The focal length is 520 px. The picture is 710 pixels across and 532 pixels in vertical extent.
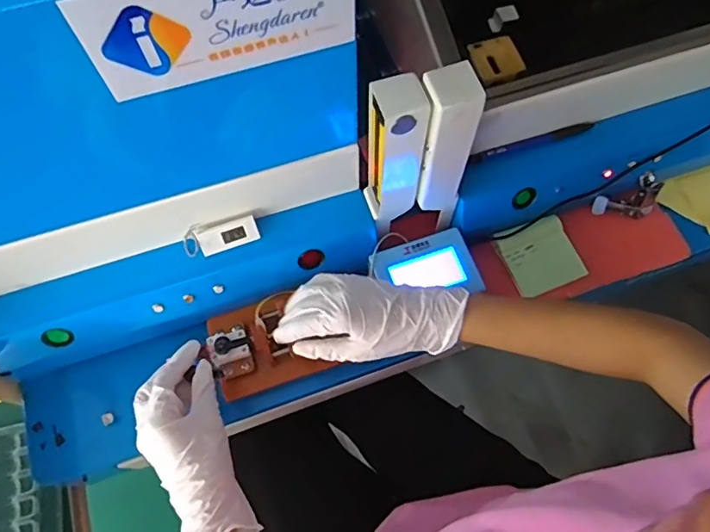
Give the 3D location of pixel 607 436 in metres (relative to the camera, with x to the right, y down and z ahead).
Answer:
(0.551, 0.374, 1.143)

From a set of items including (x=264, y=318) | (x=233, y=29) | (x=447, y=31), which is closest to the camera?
(x=233, y=29)

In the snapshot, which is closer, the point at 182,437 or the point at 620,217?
the point at 182,437

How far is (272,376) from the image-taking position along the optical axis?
0.54 m

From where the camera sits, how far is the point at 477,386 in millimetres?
1185

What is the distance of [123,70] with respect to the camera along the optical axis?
1.039 feet

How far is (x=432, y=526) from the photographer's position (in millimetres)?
465

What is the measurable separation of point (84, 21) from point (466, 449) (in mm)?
593

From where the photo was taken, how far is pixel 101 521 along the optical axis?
855mm

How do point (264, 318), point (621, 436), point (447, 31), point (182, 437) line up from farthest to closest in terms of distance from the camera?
point (621, 436), point (264, 318), point (447, 31), point (182, 437)

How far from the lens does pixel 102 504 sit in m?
0.86

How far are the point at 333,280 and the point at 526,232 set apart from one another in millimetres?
230

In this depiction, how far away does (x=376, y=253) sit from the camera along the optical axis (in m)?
0.54

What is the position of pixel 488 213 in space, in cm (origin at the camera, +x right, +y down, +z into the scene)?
(14.0, -5.6, 55.3)

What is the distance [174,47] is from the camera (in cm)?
31.5

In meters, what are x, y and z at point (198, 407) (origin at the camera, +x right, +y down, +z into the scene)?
(-0.133, 0.121, 0.447)

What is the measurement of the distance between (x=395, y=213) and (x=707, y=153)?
1.344 ft

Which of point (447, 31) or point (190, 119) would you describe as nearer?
point (447, 31)

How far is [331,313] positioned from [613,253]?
336 mm

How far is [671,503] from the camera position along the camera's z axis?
280 millimetres

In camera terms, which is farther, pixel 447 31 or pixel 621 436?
pixel 621 436

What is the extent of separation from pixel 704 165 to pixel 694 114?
10.9cm

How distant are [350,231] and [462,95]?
19.8 centimetres
